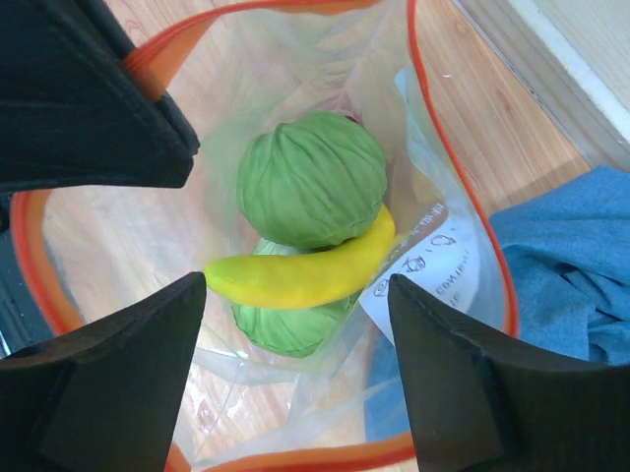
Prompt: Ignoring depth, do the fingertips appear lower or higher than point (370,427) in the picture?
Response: higher

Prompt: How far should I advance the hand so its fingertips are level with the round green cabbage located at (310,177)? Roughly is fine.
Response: about 81 mm

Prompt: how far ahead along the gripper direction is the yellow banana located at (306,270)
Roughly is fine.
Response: about 44 mm

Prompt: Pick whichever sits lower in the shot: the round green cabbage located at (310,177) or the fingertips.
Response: the fingertips

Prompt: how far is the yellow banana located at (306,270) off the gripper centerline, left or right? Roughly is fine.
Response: 3 mm to the right

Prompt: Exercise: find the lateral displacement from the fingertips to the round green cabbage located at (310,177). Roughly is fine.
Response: 5 mm to the right

